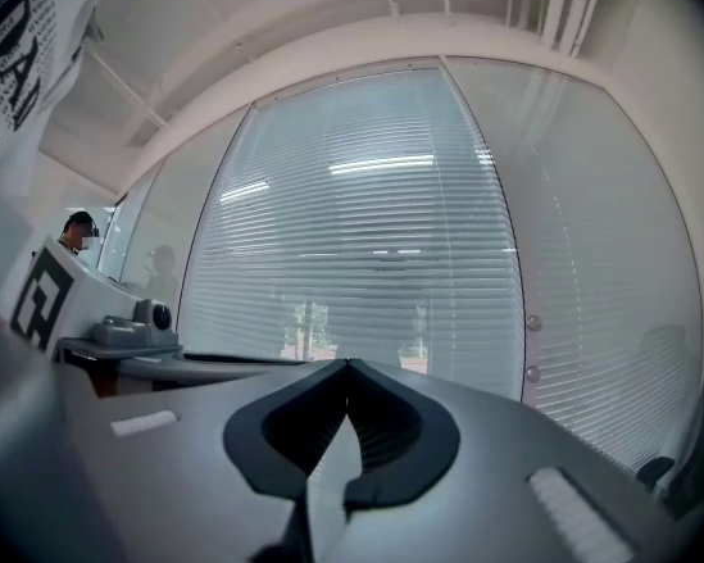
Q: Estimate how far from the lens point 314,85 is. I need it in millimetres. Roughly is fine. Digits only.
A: 690
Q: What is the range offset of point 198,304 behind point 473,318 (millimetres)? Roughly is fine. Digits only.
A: 185
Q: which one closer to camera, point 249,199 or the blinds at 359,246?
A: blinds at 359,246
